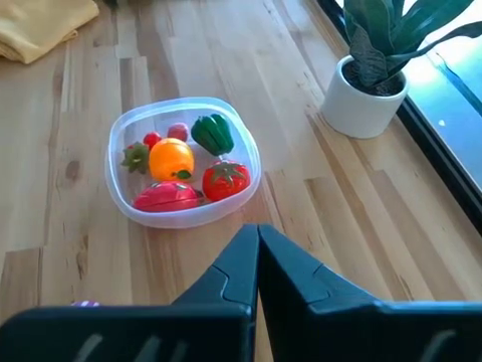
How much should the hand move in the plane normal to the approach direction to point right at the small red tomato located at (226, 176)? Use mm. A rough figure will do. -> left: 11 mm; down: 69 mm
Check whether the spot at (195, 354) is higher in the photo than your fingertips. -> no
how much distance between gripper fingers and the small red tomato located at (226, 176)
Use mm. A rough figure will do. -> 267 mm
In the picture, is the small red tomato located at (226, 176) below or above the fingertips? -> above
